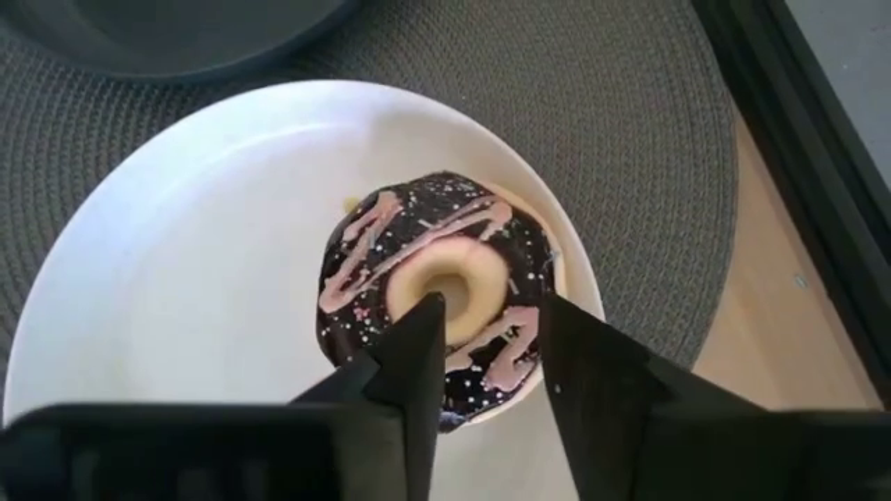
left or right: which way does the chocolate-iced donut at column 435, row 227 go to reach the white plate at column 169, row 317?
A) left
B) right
A
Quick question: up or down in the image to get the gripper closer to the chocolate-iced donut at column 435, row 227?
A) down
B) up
B
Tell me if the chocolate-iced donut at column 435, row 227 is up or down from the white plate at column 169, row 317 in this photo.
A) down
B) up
B
